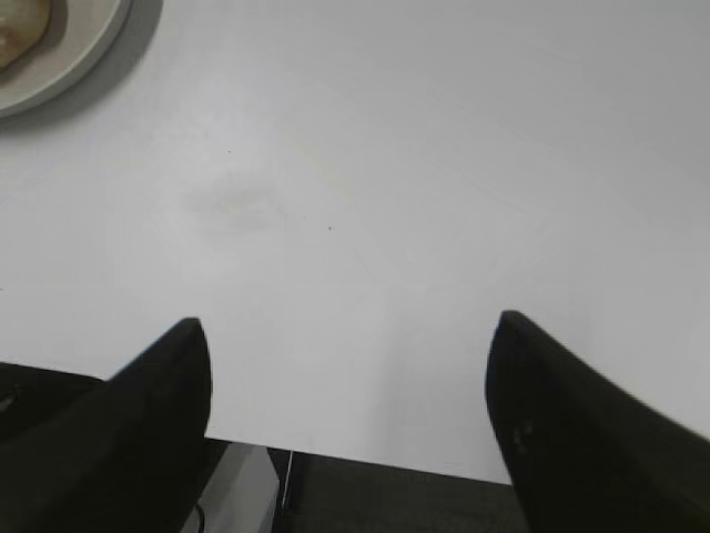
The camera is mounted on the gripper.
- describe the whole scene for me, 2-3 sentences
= A mostly bare white tabletop seen from above, with a few small dark specks and a faint smudge on it. Part of a pale round dish holding something tan or light brown shows in the top left corner. Two dark gripper fingers come in from the bottom left and bottom right, with a dark area beyond the table's edge between them.
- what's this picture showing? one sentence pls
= A wrist camera view of an open dark gripper over a nearly empty white table, with a round dish partly visible at the corner.
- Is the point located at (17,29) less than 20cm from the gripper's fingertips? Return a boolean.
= False
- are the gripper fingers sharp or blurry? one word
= Blurry
